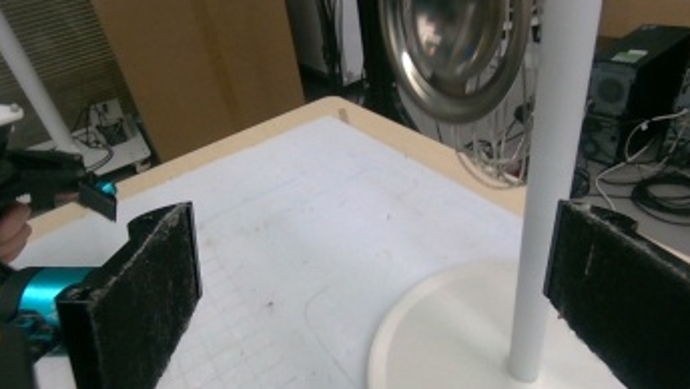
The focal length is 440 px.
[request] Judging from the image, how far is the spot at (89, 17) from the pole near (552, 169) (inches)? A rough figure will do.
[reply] ~99 in
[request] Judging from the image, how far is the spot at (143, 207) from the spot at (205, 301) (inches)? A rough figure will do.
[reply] ~9 in
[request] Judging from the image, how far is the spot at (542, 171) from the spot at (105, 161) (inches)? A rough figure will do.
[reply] ~85 in
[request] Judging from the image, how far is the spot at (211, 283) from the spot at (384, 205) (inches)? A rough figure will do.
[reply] ~8 in
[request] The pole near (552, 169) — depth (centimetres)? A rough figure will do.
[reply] Close to 19 cm.
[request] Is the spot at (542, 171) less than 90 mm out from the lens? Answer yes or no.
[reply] No
